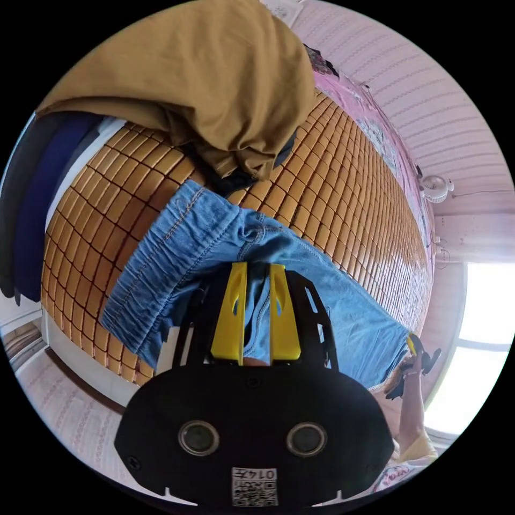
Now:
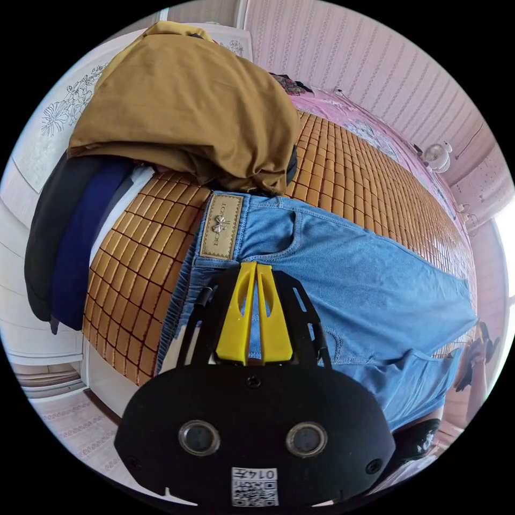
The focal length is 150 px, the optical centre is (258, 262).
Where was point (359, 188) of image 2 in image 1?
[347, 192]
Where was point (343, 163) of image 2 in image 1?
[341, 161]
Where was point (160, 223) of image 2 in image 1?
[119, 187]
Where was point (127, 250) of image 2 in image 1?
[82, 215]
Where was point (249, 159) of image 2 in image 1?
[237, 130]
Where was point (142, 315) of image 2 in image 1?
[95, 291]
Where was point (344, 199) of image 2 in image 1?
[328, 201]
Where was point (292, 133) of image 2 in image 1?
[300, 114]
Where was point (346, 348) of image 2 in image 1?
hidden
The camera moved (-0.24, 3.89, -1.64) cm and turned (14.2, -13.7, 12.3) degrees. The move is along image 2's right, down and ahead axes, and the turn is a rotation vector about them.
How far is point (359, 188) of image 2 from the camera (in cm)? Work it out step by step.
Same point in image 1: (347, 192)
Lens distortion: too large to triangulate
Estimated depth ≈ 27.3 cm
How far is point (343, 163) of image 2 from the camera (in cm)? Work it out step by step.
Same point in image 1: (341, 161)
Lens distortion: too large to triangulate
Estimated depth ≈ 29.2 cm
